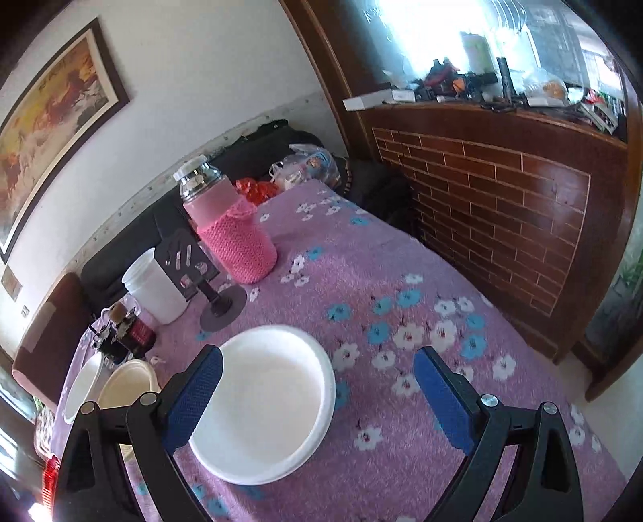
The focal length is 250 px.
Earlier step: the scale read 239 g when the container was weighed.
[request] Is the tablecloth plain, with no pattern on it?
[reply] No, it has a flower pattern.
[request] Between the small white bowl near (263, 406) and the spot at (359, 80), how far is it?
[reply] Roughly 1372 mm.
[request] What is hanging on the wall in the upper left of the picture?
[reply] A framed painting
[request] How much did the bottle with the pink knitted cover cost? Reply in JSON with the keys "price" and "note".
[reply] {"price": null, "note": "The photo can't show what the bottle cost."}
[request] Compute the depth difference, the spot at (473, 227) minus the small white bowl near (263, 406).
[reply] 543 mm farther.
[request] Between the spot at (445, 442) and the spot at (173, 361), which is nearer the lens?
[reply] Looks like the spot at (445, 442).
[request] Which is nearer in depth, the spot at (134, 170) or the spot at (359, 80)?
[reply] the spot at (359, 80)
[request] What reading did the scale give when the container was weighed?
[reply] 239 g
